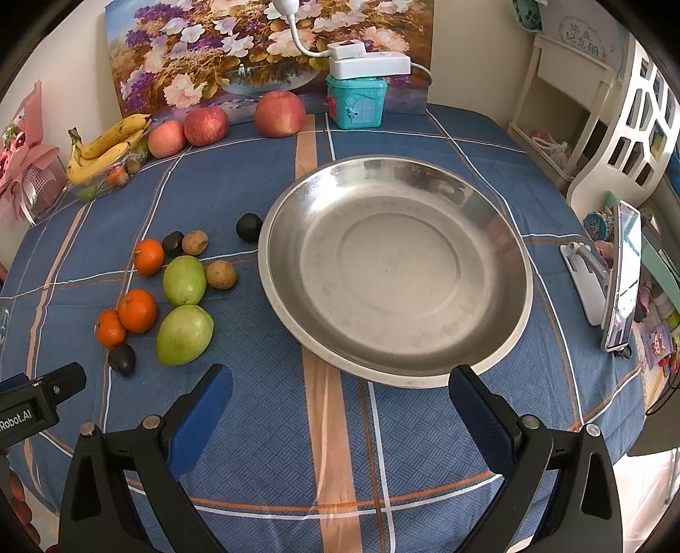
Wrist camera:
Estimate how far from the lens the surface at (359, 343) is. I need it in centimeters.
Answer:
About 18.8 centimeters.
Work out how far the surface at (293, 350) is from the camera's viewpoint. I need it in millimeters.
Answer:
About 187 millimeters.
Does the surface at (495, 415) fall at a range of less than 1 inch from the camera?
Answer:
No.
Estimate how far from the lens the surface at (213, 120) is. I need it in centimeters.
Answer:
About 30.6 centimeters.
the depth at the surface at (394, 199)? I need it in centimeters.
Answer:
About 26.3 centimeters.
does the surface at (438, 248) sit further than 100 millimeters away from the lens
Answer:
Yes.
